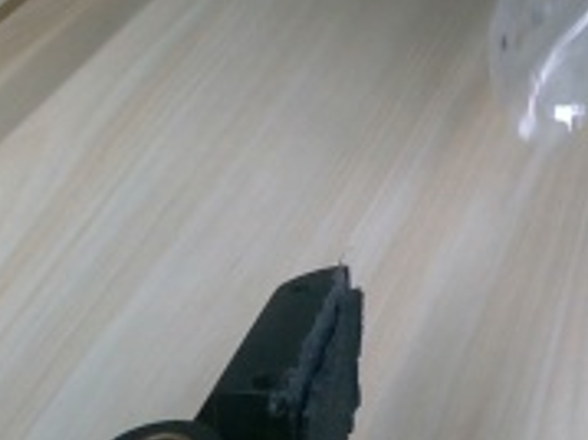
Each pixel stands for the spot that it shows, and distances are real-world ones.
the spot at <192, 205> → the spot at <546, 359> length	10.3 cm
the spot at <323, 238> camera depth	19.6 cm
depth excess of the spot at <422, 31> over the spot at <546, 359>	6.8 cm
the spot at <83, 300> / the spot at <323, 238> distance	6.1 cm
